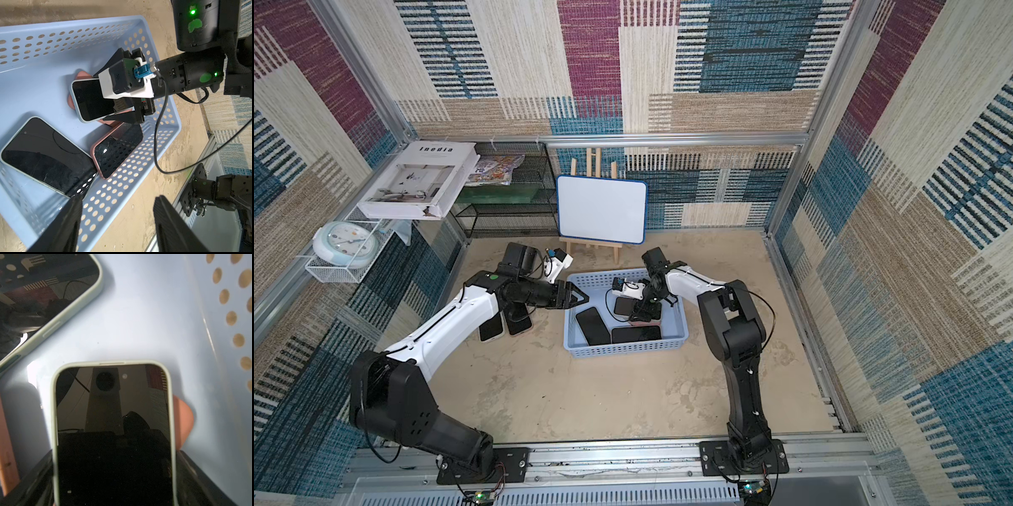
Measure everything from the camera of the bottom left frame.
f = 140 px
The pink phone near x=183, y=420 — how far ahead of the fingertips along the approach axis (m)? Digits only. 0.010
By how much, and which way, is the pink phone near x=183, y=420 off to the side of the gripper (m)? 0.043 right
